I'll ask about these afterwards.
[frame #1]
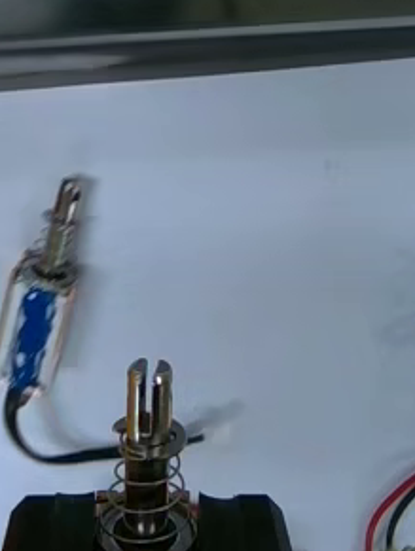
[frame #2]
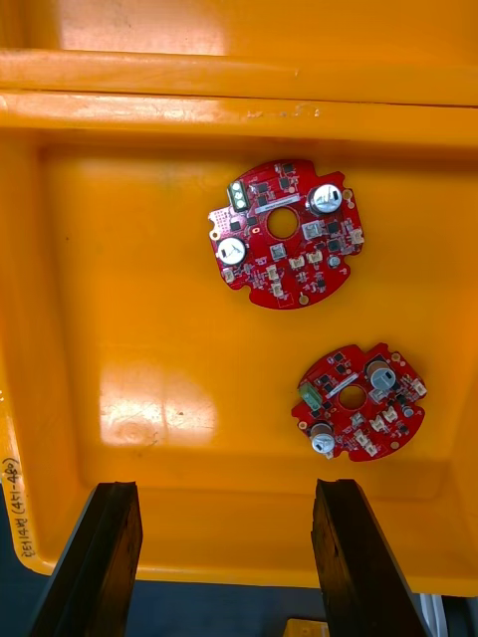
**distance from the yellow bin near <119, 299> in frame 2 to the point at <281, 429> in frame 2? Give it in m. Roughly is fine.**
0.16

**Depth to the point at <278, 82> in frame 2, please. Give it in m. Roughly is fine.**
0.17

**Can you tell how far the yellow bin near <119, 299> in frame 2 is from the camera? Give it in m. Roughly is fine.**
0.27

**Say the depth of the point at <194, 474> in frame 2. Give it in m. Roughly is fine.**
0.32

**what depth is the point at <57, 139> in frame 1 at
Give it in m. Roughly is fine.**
0.17

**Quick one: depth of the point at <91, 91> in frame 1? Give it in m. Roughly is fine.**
0.16

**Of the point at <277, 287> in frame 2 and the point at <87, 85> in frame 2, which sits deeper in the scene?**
point at <277, 287> in frame 2

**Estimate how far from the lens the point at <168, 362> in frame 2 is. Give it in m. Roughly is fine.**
0.28

